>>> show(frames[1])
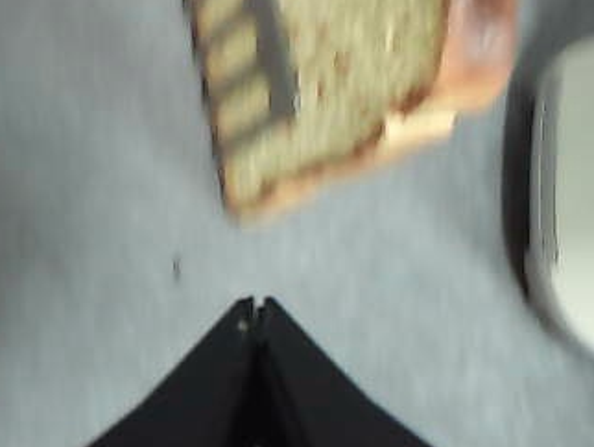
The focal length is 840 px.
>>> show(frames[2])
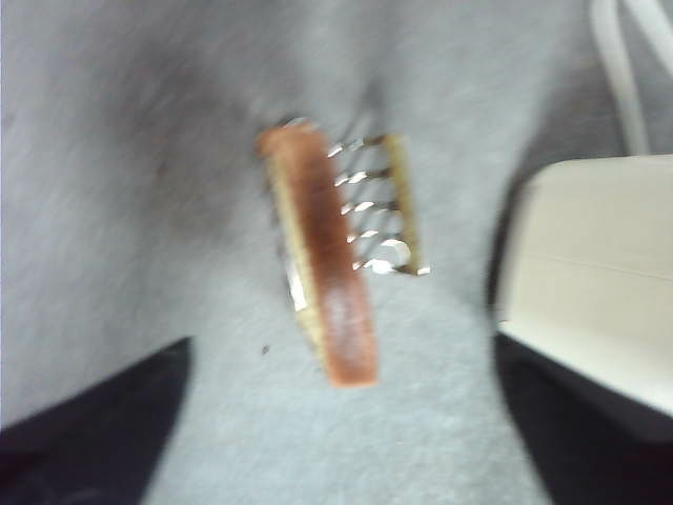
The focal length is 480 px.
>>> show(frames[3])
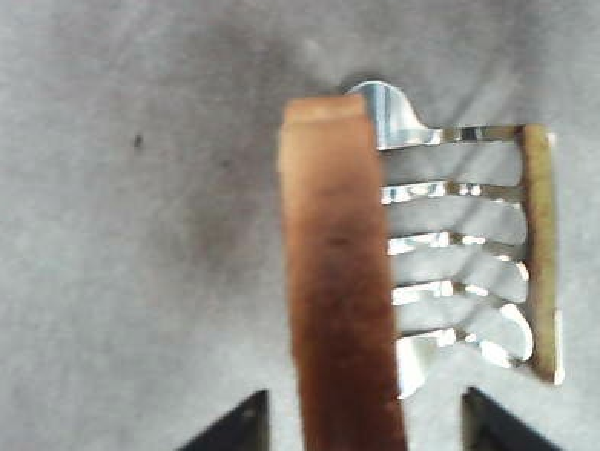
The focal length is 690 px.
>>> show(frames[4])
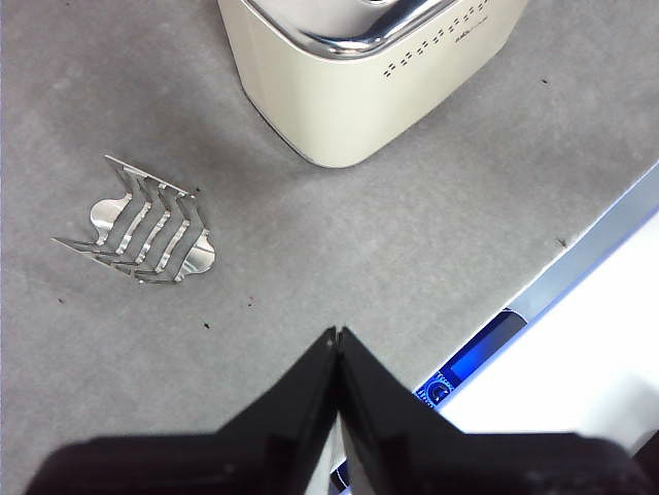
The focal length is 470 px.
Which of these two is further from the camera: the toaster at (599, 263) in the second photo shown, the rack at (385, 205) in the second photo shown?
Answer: The rack.
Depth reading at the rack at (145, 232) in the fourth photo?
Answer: 16.5 inches.
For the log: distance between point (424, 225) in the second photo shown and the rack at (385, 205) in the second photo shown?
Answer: 1.4 inches.
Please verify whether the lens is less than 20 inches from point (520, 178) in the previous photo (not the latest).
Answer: Yes.
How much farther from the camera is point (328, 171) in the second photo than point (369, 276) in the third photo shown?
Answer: 2.0 inches.
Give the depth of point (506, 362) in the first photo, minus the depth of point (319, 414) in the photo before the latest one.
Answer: 10.2 inches.
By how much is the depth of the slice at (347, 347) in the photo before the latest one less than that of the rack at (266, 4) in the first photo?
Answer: 5.9 inches.
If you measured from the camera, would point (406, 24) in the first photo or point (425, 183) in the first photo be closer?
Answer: Point (406, 24) in the first photo.
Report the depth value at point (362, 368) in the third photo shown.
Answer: 4.3 inches.
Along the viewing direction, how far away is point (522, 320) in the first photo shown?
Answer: 15.1 inches.
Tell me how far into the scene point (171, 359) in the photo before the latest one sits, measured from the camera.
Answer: 9.9 inches.
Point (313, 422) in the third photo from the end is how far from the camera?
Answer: 12.6 inches.
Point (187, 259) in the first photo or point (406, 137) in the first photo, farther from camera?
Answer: Point (187, 259) in the first photo.
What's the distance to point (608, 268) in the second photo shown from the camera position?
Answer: 10.7 inches.
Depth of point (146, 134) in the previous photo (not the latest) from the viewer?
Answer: 9.6 inches.
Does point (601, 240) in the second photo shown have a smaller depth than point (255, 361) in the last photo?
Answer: Yes.
